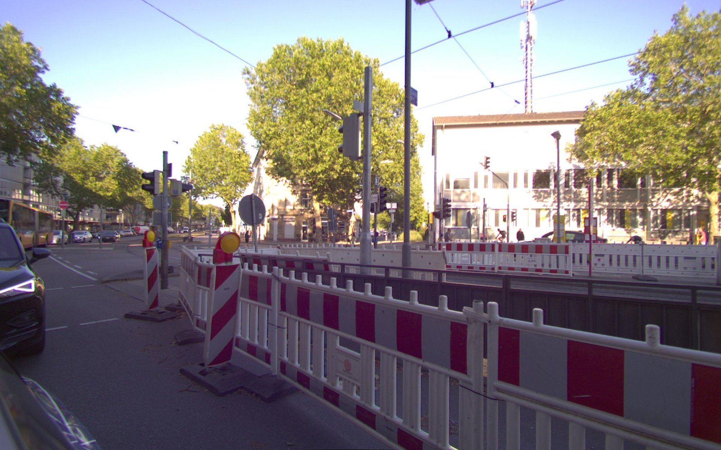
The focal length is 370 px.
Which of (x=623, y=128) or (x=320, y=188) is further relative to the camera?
(x=320, y=188)

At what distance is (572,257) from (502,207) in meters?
26.0

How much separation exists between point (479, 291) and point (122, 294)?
8.53m

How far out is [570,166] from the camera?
36.0 meters

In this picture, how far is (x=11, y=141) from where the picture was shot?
39.9 meters

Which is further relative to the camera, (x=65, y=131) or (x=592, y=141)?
(x=65, y=131)

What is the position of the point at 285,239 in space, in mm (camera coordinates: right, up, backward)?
(-9888, -2152, -53813)

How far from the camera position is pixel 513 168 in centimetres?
3694

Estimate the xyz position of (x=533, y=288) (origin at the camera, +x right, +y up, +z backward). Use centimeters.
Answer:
(483, -172, -1014)

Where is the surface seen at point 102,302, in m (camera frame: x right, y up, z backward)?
(-5.25, -1.58, -7.79)

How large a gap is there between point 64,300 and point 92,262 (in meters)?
11.7

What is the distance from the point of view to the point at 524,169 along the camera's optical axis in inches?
1448

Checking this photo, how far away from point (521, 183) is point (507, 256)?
26.2m

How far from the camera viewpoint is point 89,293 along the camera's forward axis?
892cm

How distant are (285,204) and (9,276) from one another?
5031 cm

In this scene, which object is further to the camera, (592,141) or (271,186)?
(271,186)

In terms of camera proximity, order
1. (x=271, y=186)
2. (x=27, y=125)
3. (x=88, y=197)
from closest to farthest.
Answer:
(x=27, y=125)
(x=271, y=186)
(x=88, y=197)

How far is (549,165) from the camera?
36.4m

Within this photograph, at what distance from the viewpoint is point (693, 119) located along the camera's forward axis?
28024 mm

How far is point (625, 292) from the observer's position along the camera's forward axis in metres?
9.26

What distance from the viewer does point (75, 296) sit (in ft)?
27.9

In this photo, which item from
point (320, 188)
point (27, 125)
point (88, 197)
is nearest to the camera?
point (27, 125)

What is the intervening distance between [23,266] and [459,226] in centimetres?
3697
